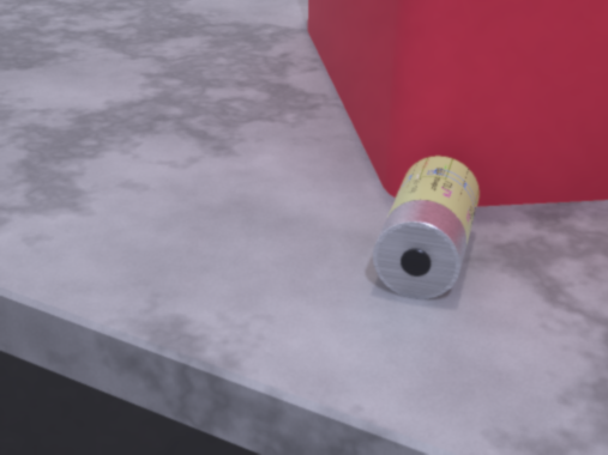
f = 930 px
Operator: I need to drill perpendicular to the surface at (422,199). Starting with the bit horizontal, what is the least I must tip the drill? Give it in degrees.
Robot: 83 degrees
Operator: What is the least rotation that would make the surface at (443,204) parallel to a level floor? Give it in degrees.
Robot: 21 degrees
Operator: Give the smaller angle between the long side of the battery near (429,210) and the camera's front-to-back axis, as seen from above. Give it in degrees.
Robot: 16 degrees
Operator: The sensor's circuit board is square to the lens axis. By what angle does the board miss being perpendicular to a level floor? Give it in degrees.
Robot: 29 degrees
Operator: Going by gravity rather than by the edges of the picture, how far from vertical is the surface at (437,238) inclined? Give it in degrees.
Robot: 2 degrees
